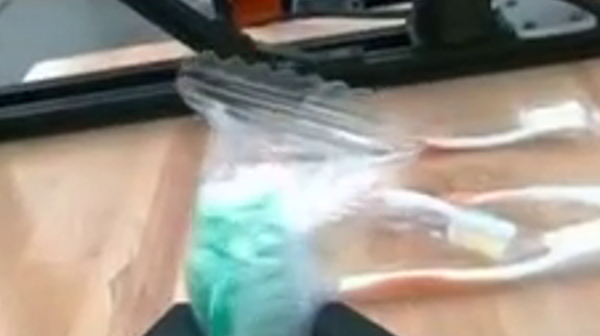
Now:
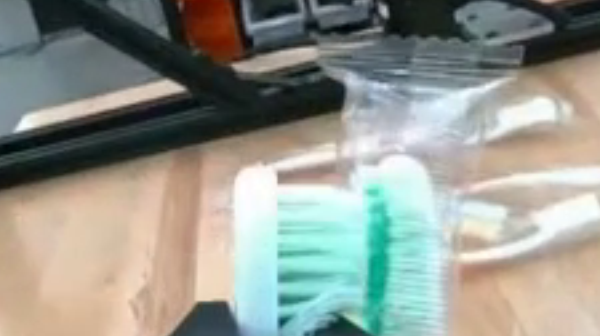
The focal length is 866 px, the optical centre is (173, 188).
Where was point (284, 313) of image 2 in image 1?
moved
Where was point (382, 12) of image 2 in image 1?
out of view
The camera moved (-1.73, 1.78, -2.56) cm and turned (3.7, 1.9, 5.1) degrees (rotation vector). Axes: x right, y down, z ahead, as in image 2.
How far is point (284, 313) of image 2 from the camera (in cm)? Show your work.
Match in image 1: it moved, so can't triangulate
Depth ≈ 9.4 cm
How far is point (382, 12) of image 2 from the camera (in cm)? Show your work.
Match in image 1: out of view, so can't triangulate
Depth ≈ 61.4 cm
